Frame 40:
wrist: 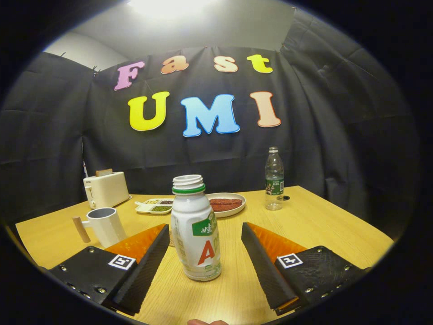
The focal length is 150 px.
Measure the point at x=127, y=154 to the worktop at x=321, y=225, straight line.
103.0 centimetres
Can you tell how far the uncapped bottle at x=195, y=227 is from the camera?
14.1 centimetres
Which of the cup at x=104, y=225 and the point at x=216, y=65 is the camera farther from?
the point at x=216, y=65
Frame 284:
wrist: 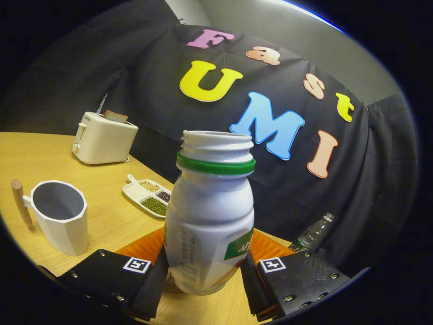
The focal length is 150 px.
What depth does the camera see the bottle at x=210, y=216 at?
6.9 centimetres
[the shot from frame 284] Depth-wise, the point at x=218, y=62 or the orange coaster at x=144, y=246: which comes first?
the orange coaster at x=144, y=246
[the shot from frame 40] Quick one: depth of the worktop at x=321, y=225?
27.3 centimetres
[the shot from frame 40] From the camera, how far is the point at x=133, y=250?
7.6 centimetres
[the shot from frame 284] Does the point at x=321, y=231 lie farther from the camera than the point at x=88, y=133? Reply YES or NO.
NO
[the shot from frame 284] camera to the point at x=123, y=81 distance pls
64.5 centimetres
